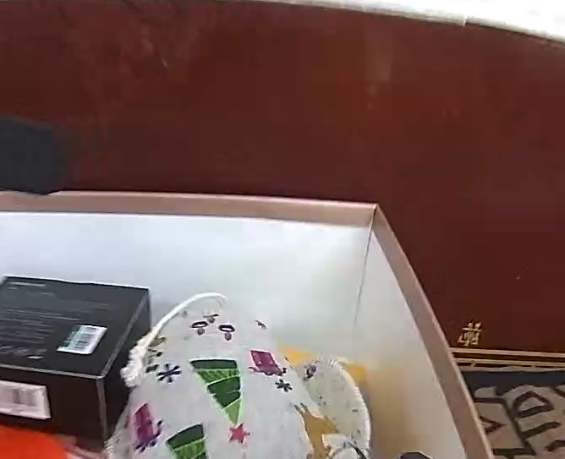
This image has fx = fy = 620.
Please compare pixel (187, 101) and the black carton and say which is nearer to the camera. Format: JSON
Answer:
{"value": "black carton"}
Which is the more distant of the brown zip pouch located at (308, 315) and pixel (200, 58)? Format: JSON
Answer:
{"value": null}
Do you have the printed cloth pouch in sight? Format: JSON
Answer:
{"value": true}
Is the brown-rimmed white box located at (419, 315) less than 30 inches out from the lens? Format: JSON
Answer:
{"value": true}
